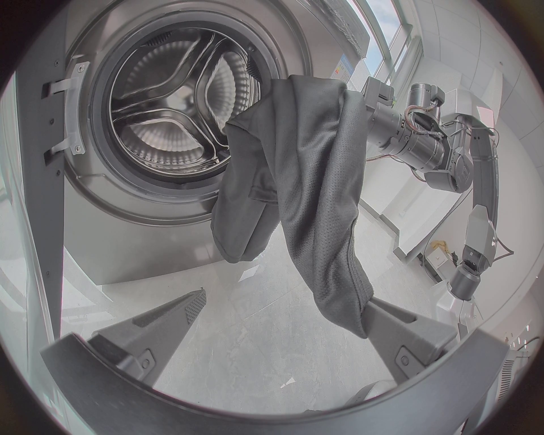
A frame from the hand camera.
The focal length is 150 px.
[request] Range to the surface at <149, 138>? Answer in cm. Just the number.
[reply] 35.4
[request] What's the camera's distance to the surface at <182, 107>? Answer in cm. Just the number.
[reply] 33.5
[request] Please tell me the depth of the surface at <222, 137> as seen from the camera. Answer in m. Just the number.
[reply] 0.495
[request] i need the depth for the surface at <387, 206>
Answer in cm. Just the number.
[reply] 187.0
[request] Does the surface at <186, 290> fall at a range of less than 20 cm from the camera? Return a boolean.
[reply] False
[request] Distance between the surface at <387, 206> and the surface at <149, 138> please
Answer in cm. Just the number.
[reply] 262.8
